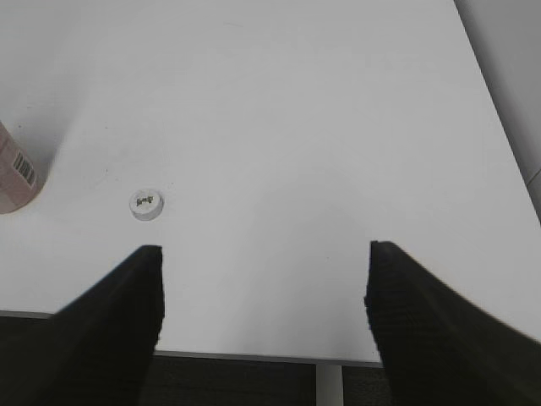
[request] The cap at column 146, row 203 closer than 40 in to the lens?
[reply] Yes
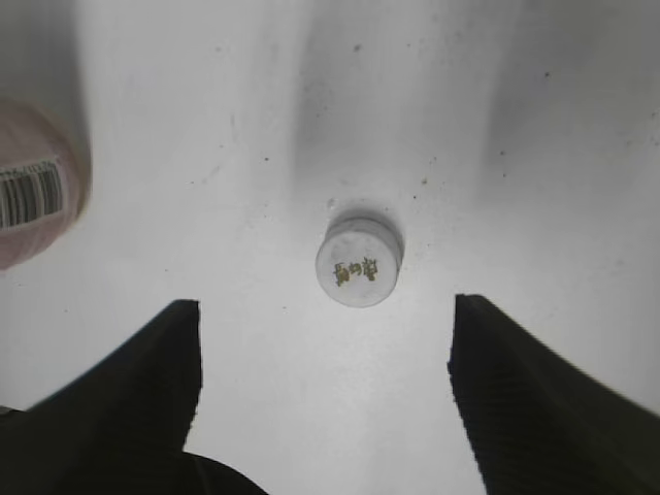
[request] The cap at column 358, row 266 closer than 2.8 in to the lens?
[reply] No
